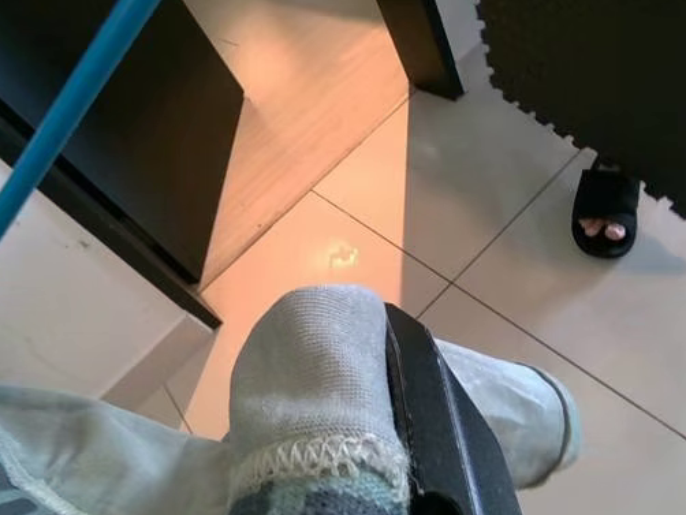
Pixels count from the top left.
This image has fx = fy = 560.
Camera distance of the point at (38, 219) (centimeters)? It's 91 centimeters away.
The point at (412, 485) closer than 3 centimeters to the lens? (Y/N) N
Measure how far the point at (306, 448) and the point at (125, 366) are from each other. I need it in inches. It's about 46 inches.
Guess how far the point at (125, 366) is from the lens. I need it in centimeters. Roughly 112 centimeters from the viewpoint.
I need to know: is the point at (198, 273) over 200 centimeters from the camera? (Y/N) N
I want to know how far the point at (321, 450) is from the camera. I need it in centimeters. It's 7 centimeters away.
